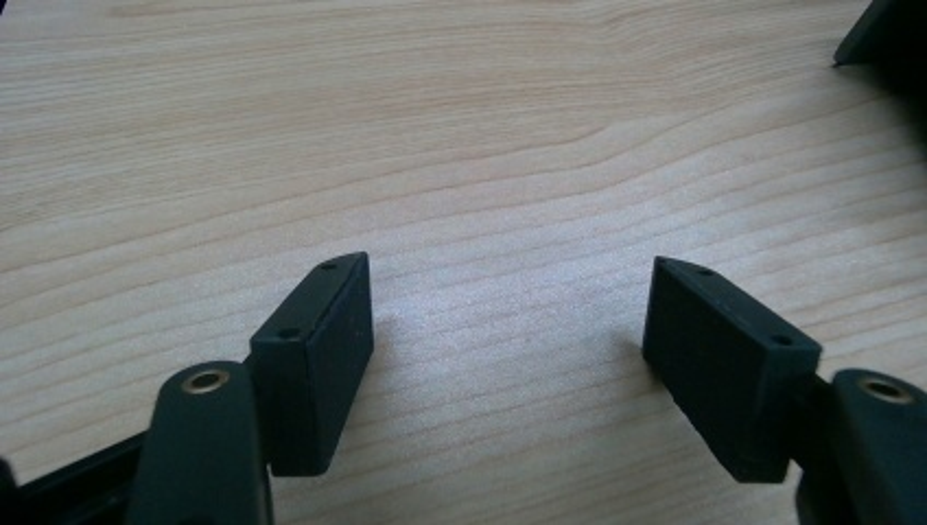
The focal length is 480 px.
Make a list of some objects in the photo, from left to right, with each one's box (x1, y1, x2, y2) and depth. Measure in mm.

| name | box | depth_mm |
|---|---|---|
| black object | [0, 254, 374, 525] | 62 |
| black object | [643, 258, 927, 525] | 77 |

